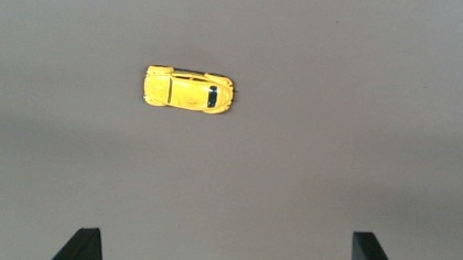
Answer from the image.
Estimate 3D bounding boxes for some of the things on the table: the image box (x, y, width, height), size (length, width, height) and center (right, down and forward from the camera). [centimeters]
1. yellow toy car: [144, 65, 91, 48]; [10.2, 4.6, 3.8]; [-4.8, -4.9, 50.7] cm

